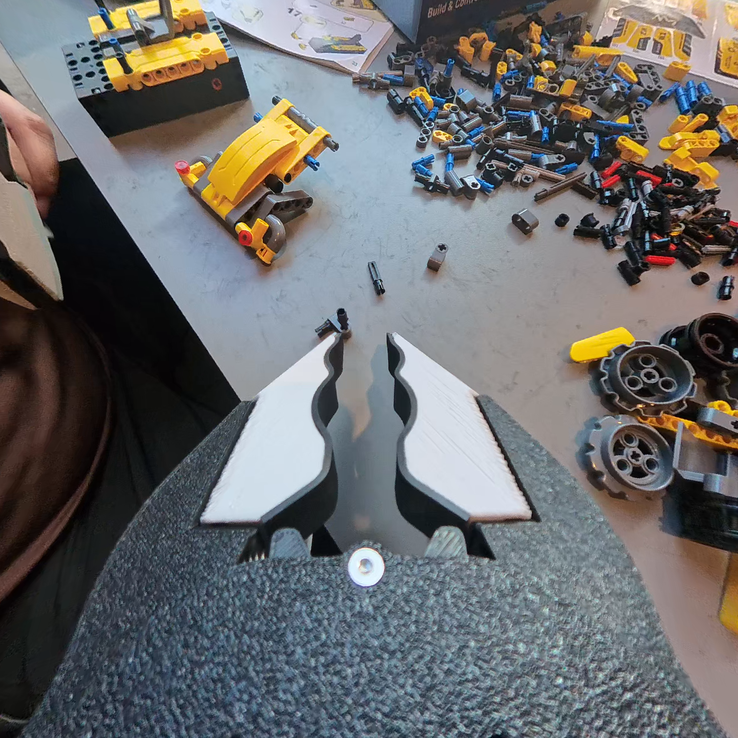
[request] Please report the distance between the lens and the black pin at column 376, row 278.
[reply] Maybe 181 mm.
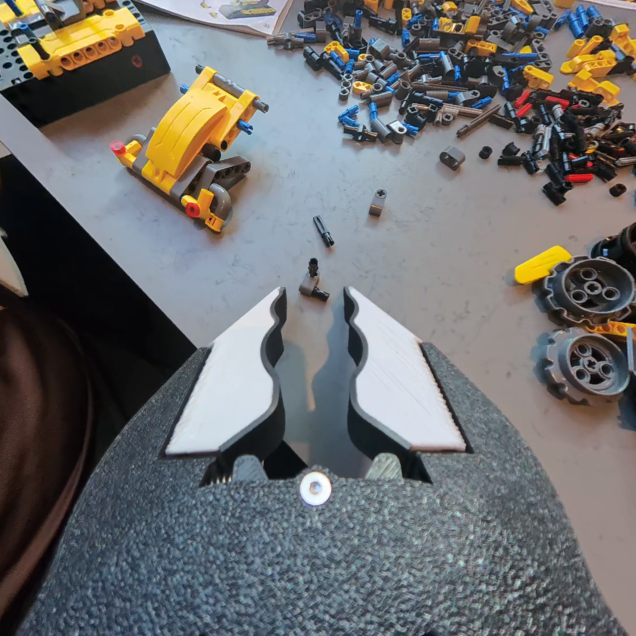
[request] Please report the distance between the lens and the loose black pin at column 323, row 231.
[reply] Maybe 164 mm.
